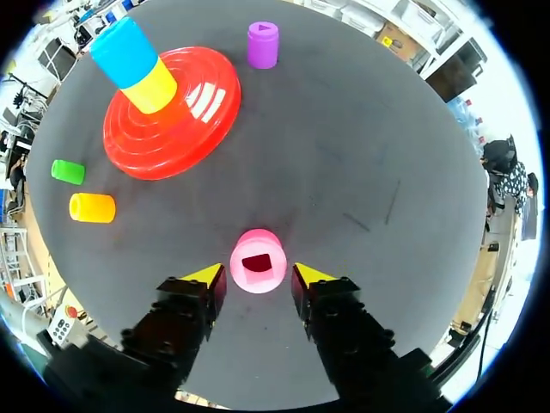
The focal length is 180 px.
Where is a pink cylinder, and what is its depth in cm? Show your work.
Pixel: (259, 258)
Edges: (230, 261), (286, 261)
Size in the image = 286 - 230 = 56 px
True size ≈ 3.3 cm
Depth = focal length × true size / size in the image = 180 × 3.3 / 56 = 10.6 cm
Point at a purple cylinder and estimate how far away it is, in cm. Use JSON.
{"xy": [262, 58], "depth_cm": 15.7}
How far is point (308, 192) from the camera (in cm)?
16.4
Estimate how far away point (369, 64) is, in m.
0.181
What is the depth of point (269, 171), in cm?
16.4
